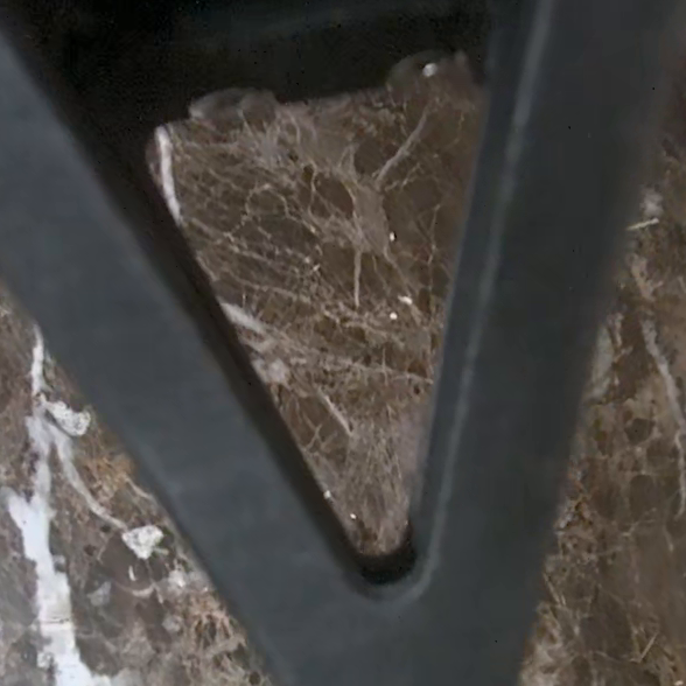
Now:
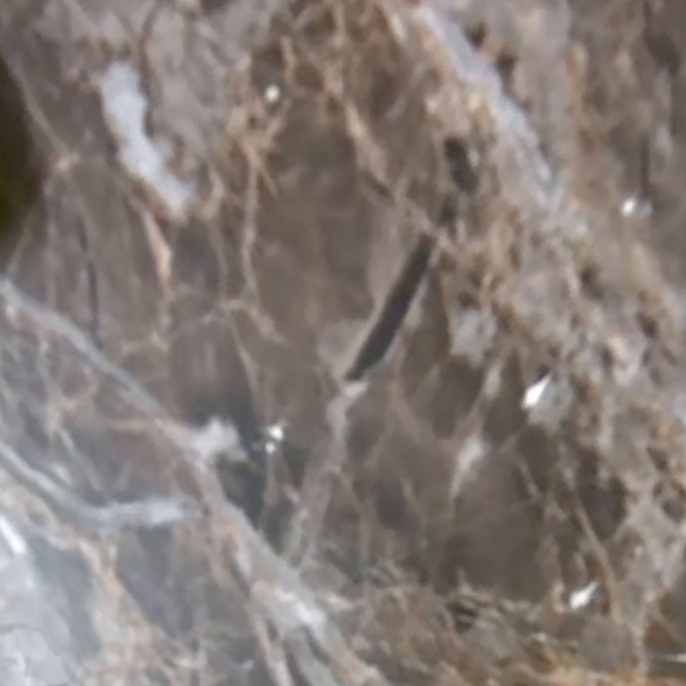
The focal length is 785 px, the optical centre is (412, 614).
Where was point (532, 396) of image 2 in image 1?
out of view
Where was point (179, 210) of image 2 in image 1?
out of view
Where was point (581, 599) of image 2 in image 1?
out of view
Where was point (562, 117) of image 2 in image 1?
out of view
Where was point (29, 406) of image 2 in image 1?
out of view
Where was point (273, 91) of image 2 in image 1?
out of view
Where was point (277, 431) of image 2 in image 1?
out of view
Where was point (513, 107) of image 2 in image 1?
out of view
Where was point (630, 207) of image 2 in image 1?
out of view
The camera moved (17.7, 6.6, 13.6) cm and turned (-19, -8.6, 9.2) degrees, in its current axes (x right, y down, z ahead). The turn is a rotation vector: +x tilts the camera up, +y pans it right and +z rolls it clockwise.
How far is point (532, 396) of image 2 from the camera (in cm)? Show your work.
In image 1: out of view, so can't triangulate
Depth ≈ 8.8 cm
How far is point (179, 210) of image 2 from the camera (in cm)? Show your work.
In image 1: out of view, so can't triangulate
Depth ≈ 8.6 cm
